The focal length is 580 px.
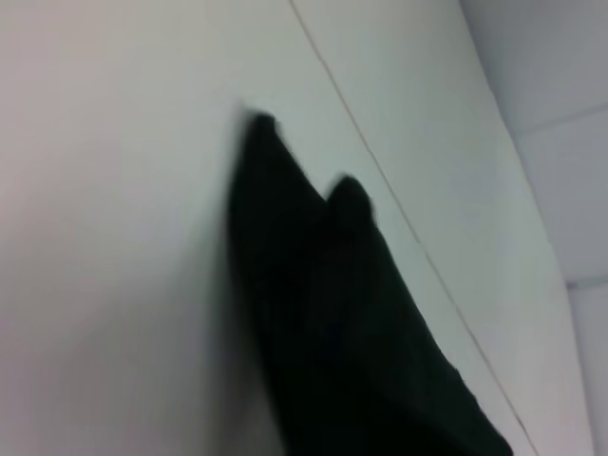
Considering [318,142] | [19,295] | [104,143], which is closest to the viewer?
[19,295]

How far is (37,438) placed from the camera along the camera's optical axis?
135 mm

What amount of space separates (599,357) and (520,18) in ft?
2.056

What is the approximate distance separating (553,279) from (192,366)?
38.63 inches

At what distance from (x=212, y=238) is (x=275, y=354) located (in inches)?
1.95

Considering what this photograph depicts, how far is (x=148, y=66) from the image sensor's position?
0.201 metres

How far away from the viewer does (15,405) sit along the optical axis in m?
0.132

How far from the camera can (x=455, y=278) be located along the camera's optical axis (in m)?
0.479

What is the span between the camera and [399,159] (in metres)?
0.424

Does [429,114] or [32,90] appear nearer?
[32,90]

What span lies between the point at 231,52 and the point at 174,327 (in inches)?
5.08

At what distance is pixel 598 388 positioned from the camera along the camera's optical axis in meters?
1.033

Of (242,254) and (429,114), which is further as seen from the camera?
(429,114)

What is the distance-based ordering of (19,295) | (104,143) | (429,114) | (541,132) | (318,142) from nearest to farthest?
(19,295) < (104,143) < (318,142) < (429,114) < (541,132)

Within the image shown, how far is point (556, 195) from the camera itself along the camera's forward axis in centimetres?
105.3

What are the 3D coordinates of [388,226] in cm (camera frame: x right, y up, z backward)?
(5.8, 0.3, -37.1)

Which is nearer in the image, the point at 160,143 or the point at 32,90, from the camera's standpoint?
the point at 32,90

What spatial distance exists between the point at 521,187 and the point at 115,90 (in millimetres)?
877

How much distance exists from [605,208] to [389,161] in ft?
2.660

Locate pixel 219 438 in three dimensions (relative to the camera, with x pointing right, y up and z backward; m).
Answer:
(-0.025, -0.067, -0.188)

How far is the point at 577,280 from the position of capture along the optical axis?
3.886ft

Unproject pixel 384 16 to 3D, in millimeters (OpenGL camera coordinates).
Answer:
(71, 177, -478)

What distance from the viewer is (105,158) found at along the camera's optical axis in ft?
0.570
